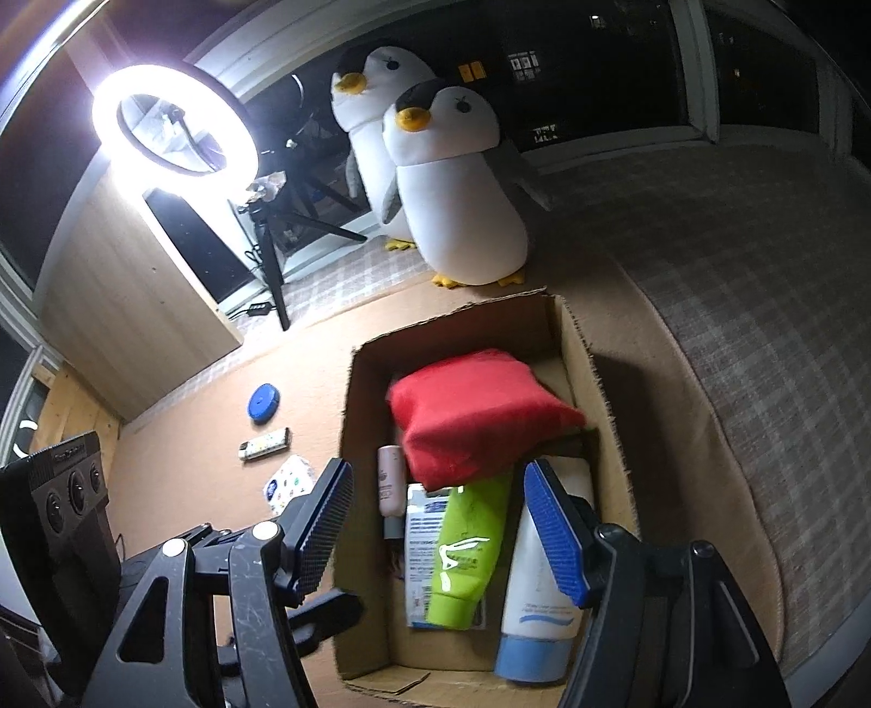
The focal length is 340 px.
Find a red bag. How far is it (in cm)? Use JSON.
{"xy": [467, 414], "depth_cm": 19.4}
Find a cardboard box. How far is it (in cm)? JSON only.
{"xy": [388, 659], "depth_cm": 17.9}
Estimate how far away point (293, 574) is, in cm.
6.6
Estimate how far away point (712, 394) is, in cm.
20.0
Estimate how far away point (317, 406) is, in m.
0.351
